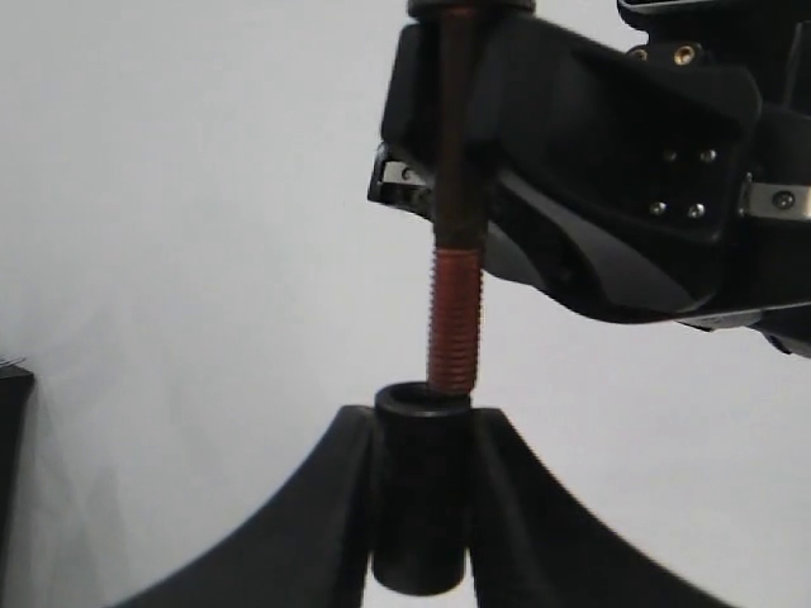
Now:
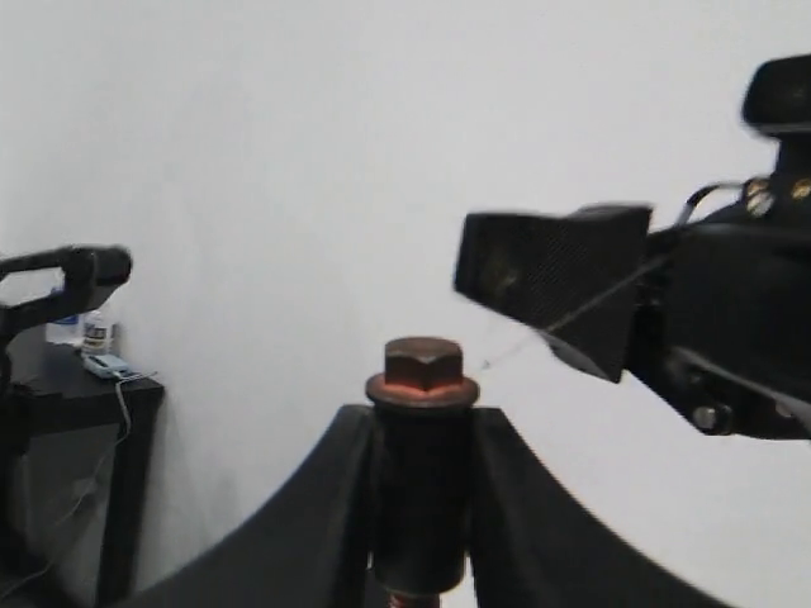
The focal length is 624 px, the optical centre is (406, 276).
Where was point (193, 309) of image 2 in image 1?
[64, 290]
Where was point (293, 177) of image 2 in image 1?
[174, 146]
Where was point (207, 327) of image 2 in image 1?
[81, 308]
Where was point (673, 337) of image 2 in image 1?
moved
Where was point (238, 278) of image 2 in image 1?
[115, 254]
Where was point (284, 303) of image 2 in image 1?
[166, 280]
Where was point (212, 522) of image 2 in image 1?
[90, 517]
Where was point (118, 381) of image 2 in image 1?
out of view
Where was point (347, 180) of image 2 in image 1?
[233, 149]
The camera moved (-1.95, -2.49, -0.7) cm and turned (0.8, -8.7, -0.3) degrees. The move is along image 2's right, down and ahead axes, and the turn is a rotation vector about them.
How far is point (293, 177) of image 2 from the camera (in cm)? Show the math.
Match in image 1: (174, 146)
Lens distortion: small
Without the rotation = (174, 146) rotated by (-0.8, 8.7, 0.3) degrees = (278, 160)
Disparity in y = 160 - 177 = -17 px
Pixels from centre = 160 - 276 = -116 px
Depth = (focal length * move down - pixels from centre * move ahead) / disparity = (624 * (-2.49) - (-116) * (-0.7)) / (-17) = (-1553.76 - 81.2) / (-17) = -1634.96 / (-17) = 96.2 cm
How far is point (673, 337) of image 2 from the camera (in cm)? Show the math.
Match in image 1: it moved, so can't triangulate
Estimated depth: about 18.2 cm
